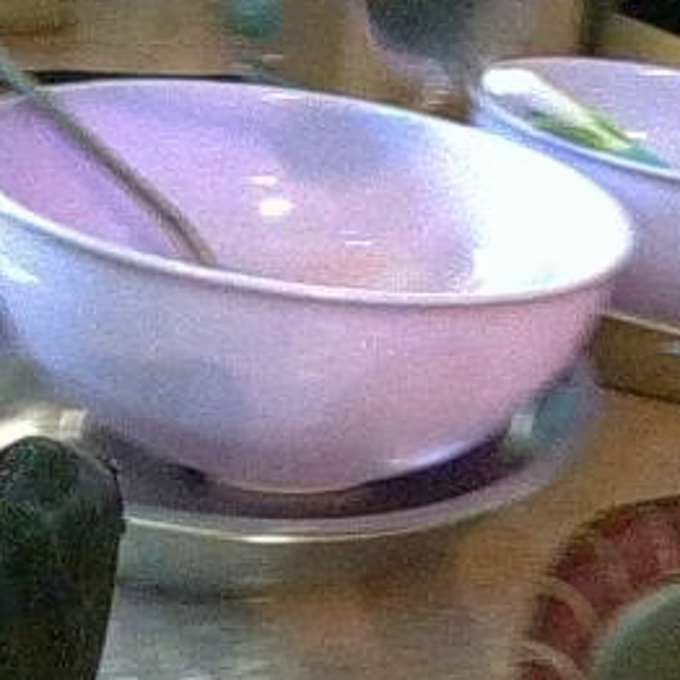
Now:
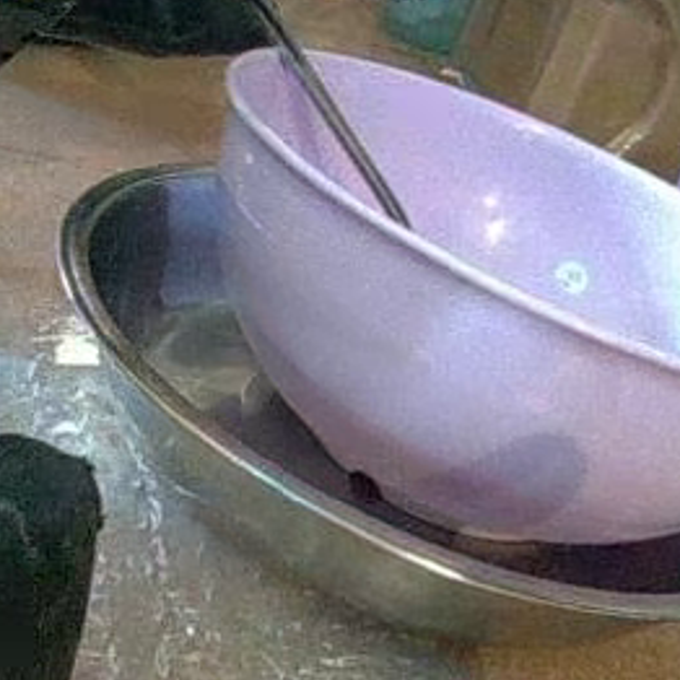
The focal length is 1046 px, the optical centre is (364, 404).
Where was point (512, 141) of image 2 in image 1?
[285, 118]
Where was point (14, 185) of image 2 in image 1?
out of view
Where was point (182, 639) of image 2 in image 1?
hidden
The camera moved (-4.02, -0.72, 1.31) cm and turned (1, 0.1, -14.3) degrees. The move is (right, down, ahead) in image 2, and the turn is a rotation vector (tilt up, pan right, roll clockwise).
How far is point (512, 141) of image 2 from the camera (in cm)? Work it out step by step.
In image 1: (285, 118)
Lens distortion: small
With the camera's turn undone = (285, 118) rotated by (-1, -0.1, 14.3) degrees = (354, 127)
Parallax in x = 354 - 512 = -158 px
Pixels from centre = 354 - 364 = -10 px
Depth = (focal length * move right - pixels from centre * move ahead) / parallax = (1046 * (-4.02) - (-10) * 1.31) / (-158) = (-4204.92 - (-13.1)) / (-158) = -4191.82 / (-158) = 26.5 cm
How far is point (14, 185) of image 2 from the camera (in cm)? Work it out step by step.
In image 1: out of view, so can't triangulate
Depth: about 29.4 cm
